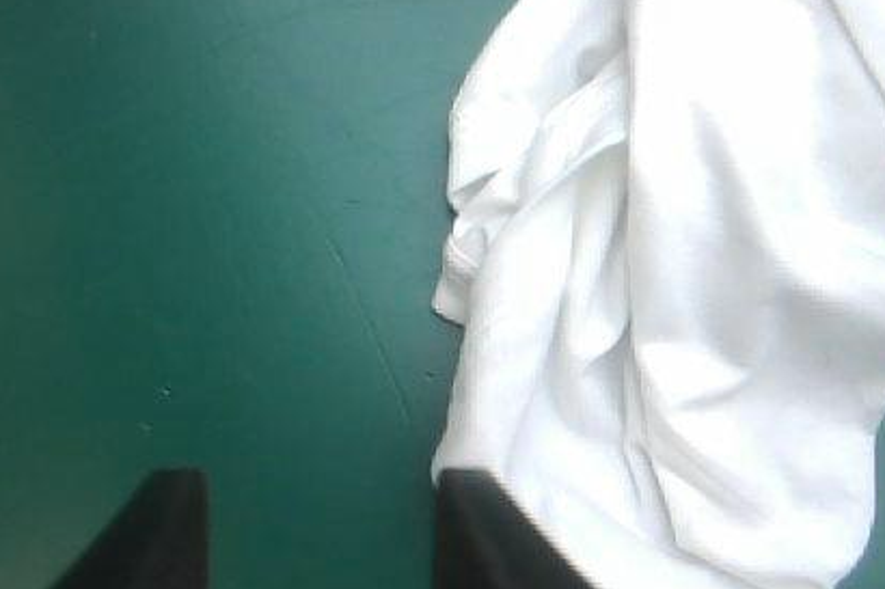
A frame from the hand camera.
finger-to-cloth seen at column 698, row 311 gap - 21.8 centimetres.
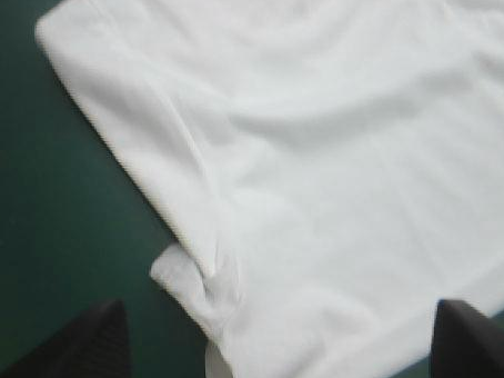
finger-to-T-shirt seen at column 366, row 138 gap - 26.2 centimetres.
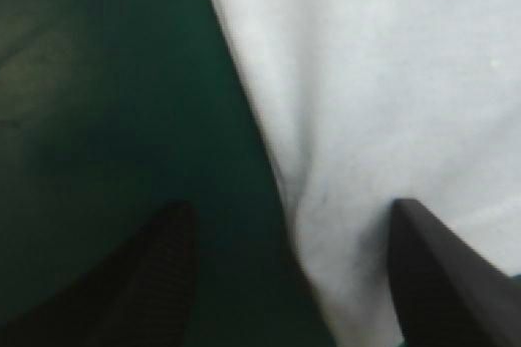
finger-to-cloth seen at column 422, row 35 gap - 5.5 centimetres.
